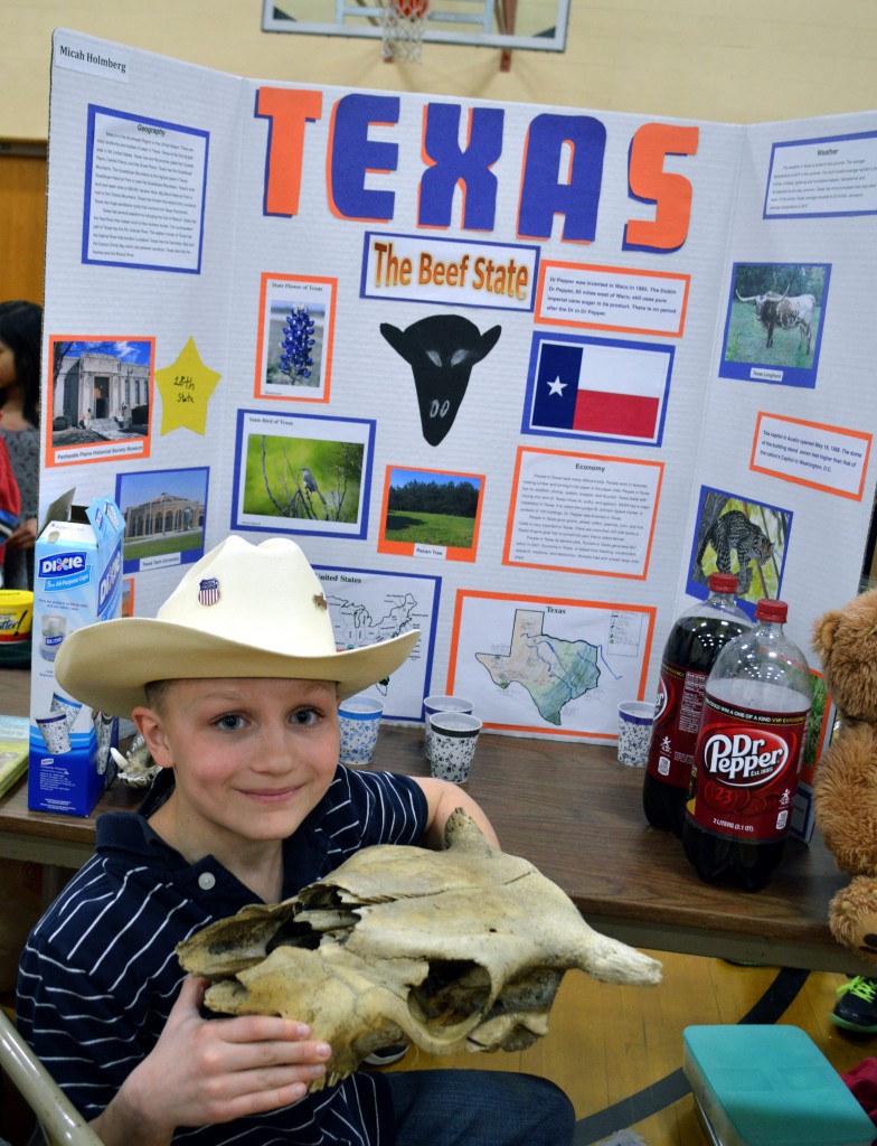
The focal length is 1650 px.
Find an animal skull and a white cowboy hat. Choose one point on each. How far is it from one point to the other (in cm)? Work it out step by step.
Animal skull: pixel (409, 954), depth ≈ 142.2 cm
White cowboy hat: pixel (224, 632), depth ≈ 155.7 cm
Gap in the image plane ≈ 32.4 cm
Depth gap = 155.7 - 142.2 = 13.5 cm
Straight-line distance = √(gap in the image plane² + depth gap²) = √(32.4² + 13.5²) = 35.1 cm
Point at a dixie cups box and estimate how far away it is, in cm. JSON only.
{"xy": [55, 617], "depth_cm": 178.5}
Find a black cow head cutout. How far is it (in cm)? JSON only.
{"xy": [440, 365], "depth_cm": 209.8}
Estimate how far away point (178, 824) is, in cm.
160.9
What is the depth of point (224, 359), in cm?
210.6
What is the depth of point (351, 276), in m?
2.081
